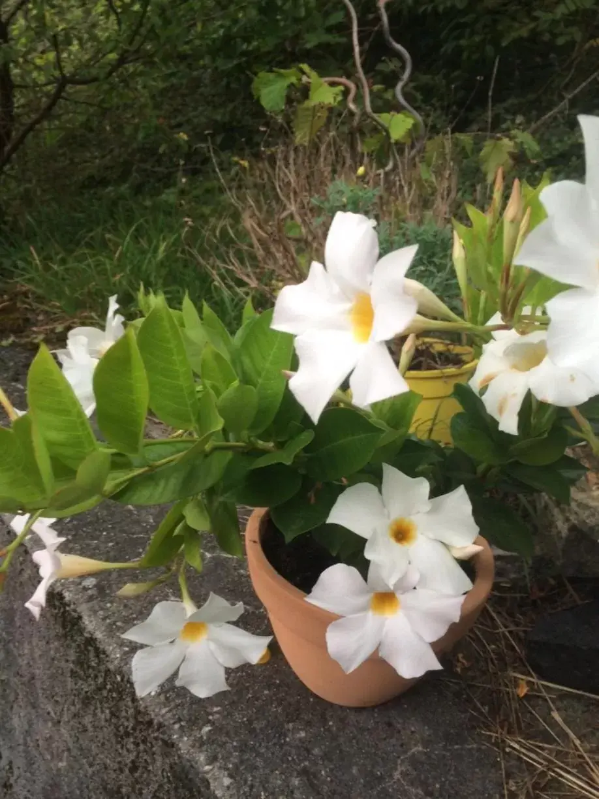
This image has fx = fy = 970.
the terracotta flower pot at pixel (314, 623) est. width (centimetres):
14.7
longest extent of the glossy green leaf at pixel (168, 369) (centimetres):
7.5
depth of the white mandevilla flower at pixel (348, 317) (centimetres):
52.9
